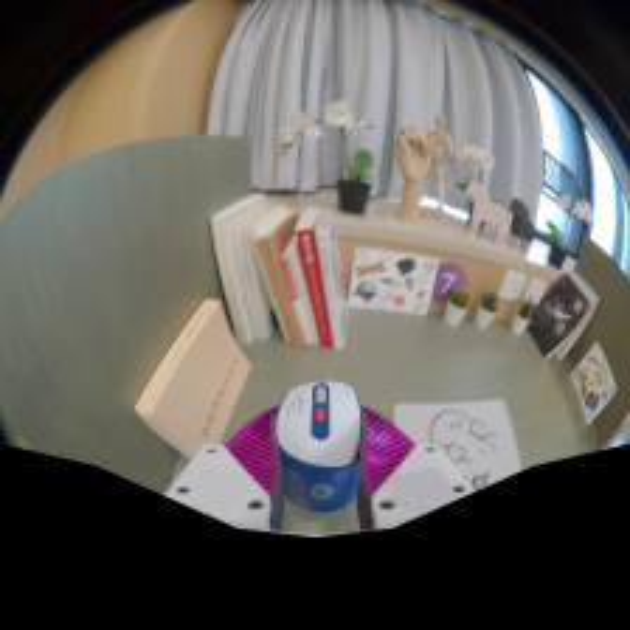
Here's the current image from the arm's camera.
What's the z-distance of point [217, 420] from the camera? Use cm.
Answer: about 33.1 centimeters
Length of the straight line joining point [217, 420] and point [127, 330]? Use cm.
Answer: about 20.2 centimeters
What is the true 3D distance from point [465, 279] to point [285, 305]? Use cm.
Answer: about 46.1 centimeters
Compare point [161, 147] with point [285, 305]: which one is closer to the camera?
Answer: point [161, 147]
